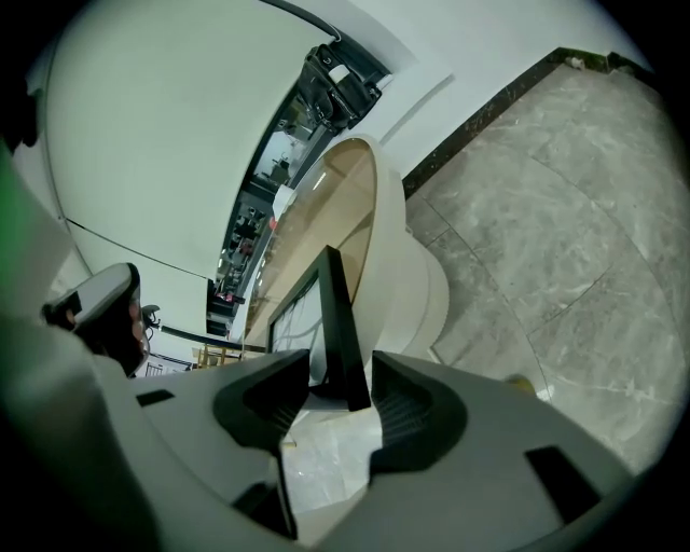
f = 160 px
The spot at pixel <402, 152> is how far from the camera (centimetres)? About 53.2 cm from the camera.
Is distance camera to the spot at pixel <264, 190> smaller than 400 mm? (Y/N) N.
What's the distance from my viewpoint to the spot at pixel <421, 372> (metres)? Close to 0.061 m.
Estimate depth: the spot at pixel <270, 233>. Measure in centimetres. Around 109.4 cm.
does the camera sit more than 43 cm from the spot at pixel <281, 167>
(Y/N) Y.
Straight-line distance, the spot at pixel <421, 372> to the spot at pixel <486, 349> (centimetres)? I'd say 46.7 cm.
